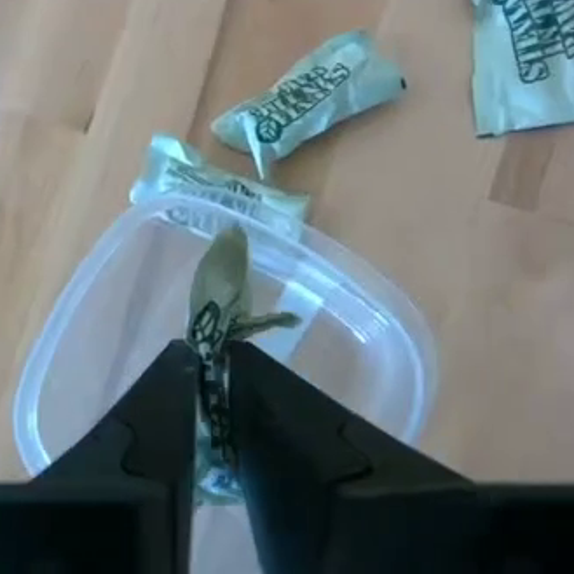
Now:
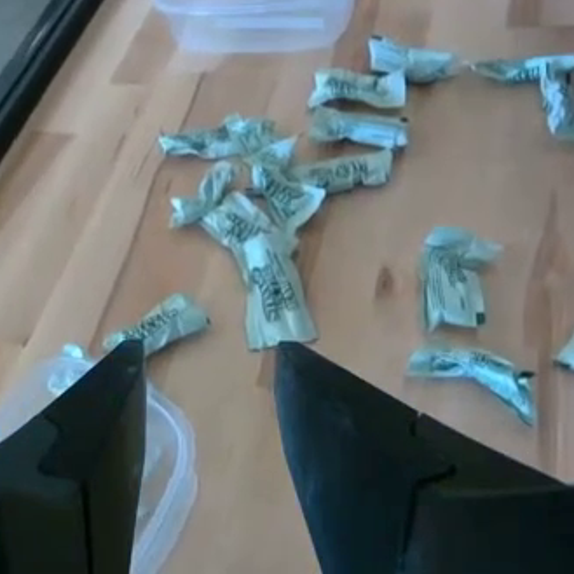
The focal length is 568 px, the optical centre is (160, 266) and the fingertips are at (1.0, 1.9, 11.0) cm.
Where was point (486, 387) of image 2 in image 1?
out of view
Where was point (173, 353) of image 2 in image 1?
[336, 140]
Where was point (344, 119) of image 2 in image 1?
out of view
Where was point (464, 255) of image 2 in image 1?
out of view
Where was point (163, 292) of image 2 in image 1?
[315, 30]
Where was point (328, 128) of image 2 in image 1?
out of view
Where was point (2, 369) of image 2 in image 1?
[58, 168]
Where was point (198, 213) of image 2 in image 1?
out of view
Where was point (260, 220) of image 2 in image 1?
out of view
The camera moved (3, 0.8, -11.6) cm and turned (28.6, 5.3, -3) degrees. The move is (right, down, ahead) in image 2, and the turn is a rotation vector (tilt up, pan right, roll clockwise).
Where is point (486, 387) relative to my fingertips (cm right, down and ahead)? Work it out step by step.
Same point in image 1: out of view, so can't triangulate
Depth ~ 24.0 cm
Right of the camera ~ 13.9 cm
Down from the camera ~ 5.2 cm
From the fingertips = (right, down, depth) - fingertips = (13.9, 5.2, 24.0) - (1.0, 1.9, 11.0) = (12.9, 3.3, 13.0) cm
Between the fingers? no
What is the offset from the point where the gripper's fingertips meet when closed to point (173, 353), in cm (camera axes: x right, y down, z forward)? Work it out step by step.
Same point in image 1: (336, 140)
Lens distortion: small
Corrected for the turn = (336, 140) rotated by (-28.6, -5.3, 3) degrees = (280, 438)
Disparity in x = 280 - 173 = 107 px
Pixels from centre = 280 - 160 = 120 px
Depth = (focal length * move right - pixels from centre * move ahead) / disparity = (568 * 3 - 120 * (-11.6)) / 107 = (1704 - (-1392)) / 107 = 3096 / 107 = 28.9 cm
Right of the camera = (x - centre x) * depth / focal length = (173 - 160) * 28.9 / 568 = 0.7 cm
Down from the camera = (y - centre y) * depth / focal length = (353 - 266) * 28.9 / 568 = 4.4 cm
From the fingertips = (right, down, depth) - fingertips = (0.7, 4.4, 28.9) - (1.0, 1.9, 11.0) = (-0.3, 2.5, 17.9) cm
Between the fingers? no
